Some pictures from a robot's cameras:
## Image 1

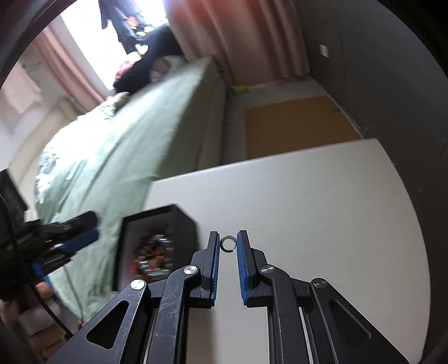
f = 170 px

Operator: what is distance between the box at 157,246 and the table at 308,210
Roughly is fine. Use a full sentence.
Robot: The box at 157,246 and the table at 308,210 are 196 millimeters apart.
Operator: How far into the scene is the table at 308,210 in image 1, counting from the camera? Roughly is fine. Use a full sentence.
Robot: The camera depth at the table at 308,210 in image 1 is 194 millimeters.
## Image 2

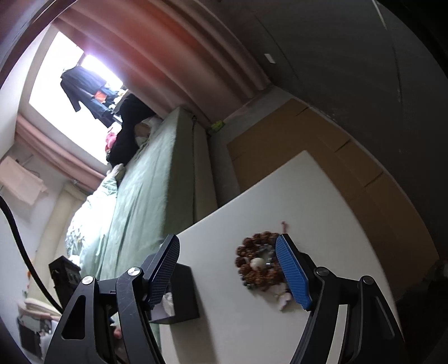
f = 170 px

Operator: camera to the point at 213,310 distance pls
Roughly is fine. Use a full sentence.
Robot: Judging by eye, the point at 213,310 is 244 millimeters from the camera.
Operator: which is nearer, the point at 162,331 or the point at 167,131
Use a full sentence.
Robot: Looking at the point at 162,331 and the point at 167,131, what sits nearer the lens is the point at 162,331.
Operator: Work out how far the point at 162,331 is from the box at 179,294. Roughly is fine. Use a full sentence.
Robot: The straight-line distance between the point at 162,331 and the box at 179,294 is 148 millimeters.
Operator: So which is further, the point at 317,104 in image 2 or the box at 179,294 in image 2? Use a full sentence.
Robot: For the point at 317,104 in image 2 versus the box at 179,294 in image 2, the deeper object is the point at 317,104 in image 2.
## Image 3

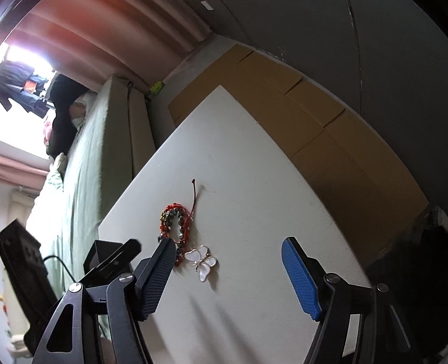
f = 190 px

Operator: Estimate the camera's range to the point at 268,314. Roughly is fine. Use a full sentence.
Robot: Relative to the camera, the point at 268,314 sits at a depth of 136 millimeters.
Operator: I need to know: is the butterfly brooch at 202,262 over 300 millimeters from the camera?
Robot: No.
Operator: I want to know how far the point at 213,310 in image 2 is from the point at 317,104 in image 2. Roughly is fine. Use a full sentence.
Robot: The direct distance between the point at 213,310 in image 2 and the point at 317,104 in image 2 works out to 1081 millimeters.
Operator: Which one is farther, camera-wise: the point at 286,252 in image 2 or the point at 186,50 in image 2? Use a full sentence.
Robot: Comparing the point at 186,50 in image 2 and the point at 286,252 in image 2, the more distant object is the point at 186,50 in image 2.
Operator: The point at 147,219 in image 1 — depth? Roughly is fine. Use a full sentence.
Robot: The distance between the lens and the point at 147,219 in image 1 is 229 millimeters.
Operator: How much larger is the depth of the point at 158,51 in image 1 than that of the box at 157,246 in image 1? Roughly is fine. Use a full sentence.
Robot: Measured from the camera, the point at 158,51 in image 1 sits behind the box at 157,246 in image 1 by 846 millimeters.
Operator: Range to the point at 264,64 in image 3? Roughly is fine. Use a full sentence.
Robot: In camera coordinates, the point at 264,64 in image 3 has a depth of 825 millimeters.
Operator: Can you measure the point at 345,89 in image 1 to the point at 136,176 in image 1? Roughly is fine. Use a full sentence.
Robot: The distance from the point at 345,89 in image 1 to the point at 136,176 in image 1 is 1124 millimeters.
